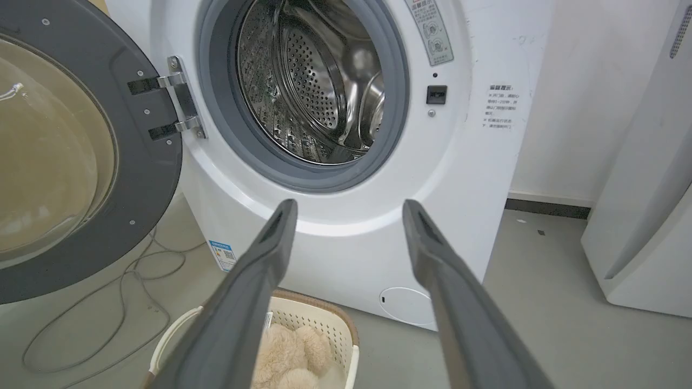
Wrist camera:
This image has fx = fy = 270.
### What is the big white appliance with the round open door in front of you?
It is a front-loading washing machine.

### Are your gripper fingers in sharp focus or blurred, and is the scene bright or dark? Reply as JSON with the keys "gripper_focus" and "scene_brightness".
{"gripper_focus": "blurred", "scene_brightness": "bright"}

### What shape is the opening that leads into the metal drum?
The opening is round.

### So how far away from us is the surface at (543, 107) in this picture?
It's roughly 68.3 centimetres from the lens.

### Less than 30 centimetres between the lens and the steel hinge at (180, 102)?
no

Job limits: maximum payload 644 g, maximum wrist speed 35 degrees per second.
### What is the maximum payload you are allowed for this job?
The maximum payload for this job is 644 g.

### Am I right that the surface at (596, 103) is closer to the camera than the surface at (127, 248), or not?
no

